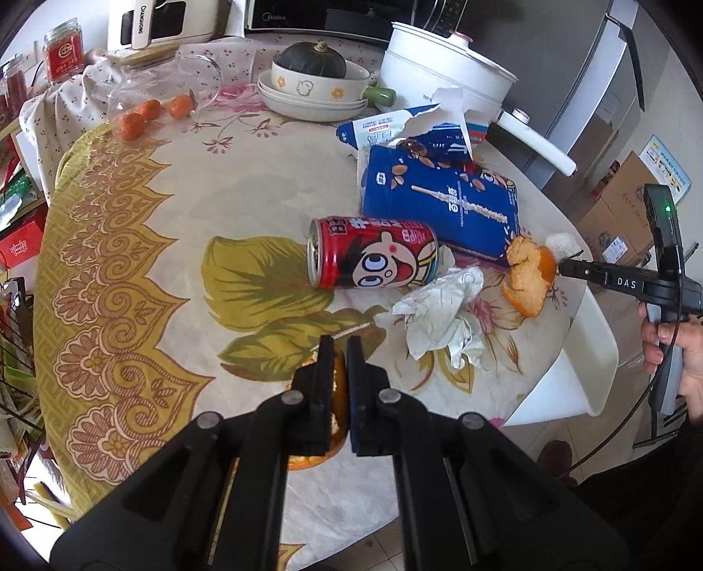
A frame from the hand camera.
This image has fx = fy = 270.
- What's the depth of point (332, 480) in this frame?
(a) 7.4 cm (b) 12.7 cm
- b
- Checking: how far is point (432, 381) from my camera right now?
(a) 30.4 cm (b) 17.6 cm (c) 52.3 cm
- b
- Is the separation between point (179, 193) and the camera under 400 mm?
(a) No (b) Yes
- b
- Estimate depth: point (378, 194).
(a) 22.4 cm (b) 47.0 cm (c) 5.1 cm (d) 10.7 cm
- a
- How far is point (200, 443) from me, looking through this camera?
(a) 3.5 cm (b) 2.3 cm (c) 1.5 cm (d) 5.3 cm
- d
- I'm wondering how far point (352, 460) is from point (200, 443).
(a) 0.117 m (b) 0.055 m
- a
